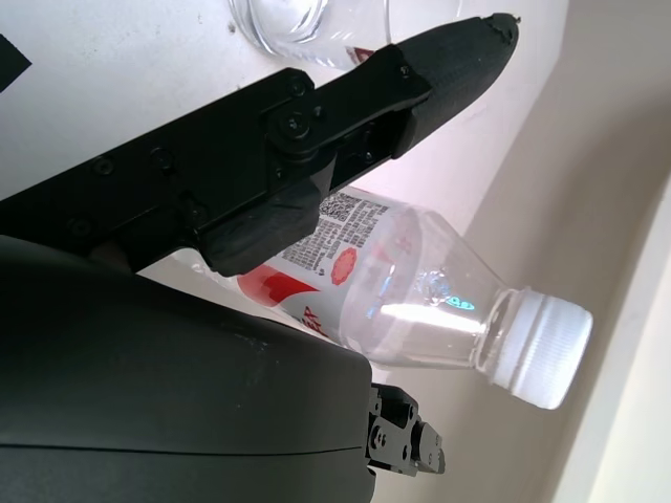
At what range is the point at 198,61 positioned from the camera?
0.182m

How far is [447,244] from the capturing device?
0.133m

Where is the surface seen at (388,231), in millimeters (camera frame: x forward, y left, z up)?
(130, -14, 7)

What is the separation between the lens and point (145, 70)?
0.165m

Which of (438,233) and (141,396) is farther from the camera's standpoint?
(438,233)

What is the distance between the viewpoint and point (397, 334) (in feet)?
0.424

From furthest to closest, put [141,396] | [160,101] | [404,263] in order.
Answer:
[160,101]
[404,263]
[141,396]

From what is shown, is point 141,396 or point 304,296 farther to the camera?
point 304,296

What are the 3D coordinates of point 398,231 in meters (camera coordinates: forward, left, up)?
(0.130, -0.017, 0.007)

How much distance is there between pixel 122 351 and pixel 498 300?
0.108m

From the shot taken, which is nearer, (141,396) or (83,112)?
(141,396)

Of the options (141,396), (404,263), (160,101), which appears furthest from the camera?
(160,101)

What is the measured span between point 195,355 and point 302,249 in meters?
0.077

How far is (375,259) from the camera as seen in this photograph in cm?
12.8

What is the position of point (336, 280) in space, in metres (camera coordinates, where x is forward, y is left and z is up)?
(0.129, 0.003, -0.009)

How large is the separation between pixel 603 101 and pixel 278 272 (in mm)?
903

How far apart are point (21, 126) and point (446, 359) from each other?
16.2 cm

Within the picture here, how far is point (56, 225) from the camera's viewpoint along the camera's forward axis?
67 millimetres

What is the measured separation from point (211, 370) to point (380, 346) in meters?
0.077

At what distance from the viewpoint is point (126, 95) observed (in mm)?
163

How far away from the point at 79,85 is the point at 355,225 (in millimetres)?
113

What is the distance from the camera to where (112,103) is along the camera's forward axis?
0.160 m

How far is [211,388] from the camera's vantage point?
0.062 metres
